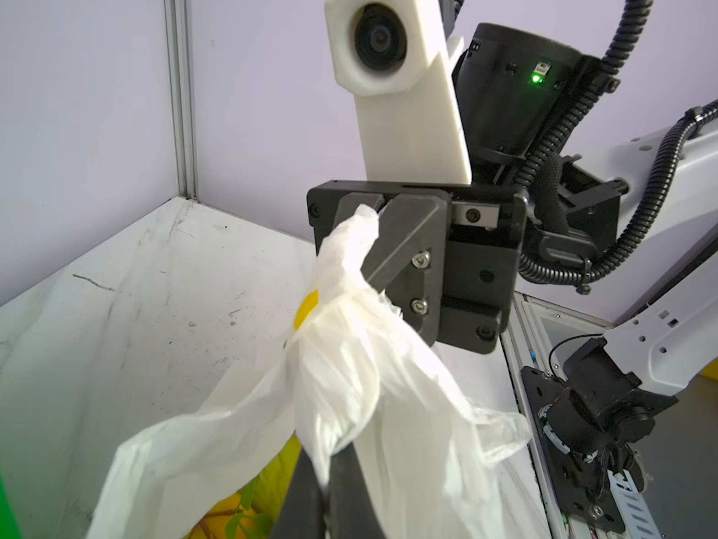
Prompt: what's the real distance point (295, 136) to point (190, 98)
Response: 8.9 inches

Prompt: Do you think point (295, 136) or point (289, 498) is closer to the camera?
Response: Point (289, 498)

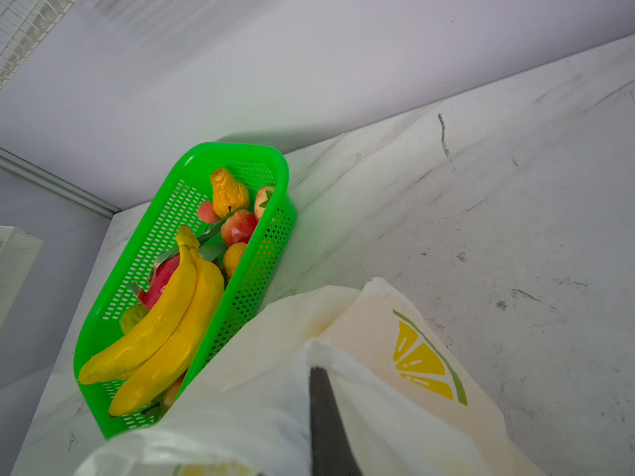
Prompt: what's the real distance point (598, 278) to point (72, 439)
Response: 30.2 inches

Prompt: Do you think point (598, 278) or point (615, 459) is closer to the camera?
Response: Point (615, 459)

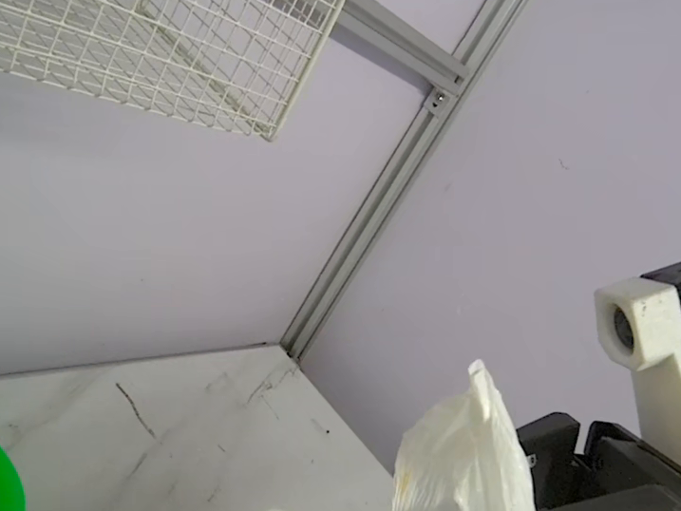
Prompt: what's the real distance point (141, 496) to point (112, 130)
Response: 11.0 inches

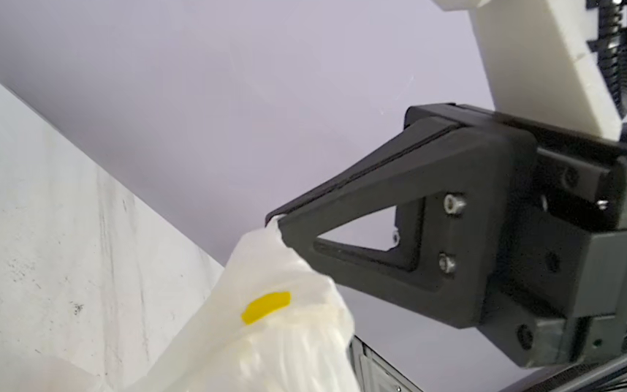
Prompt: what's the real distance point (525, 70) to point (119, 23)
Response: 18.0 inches

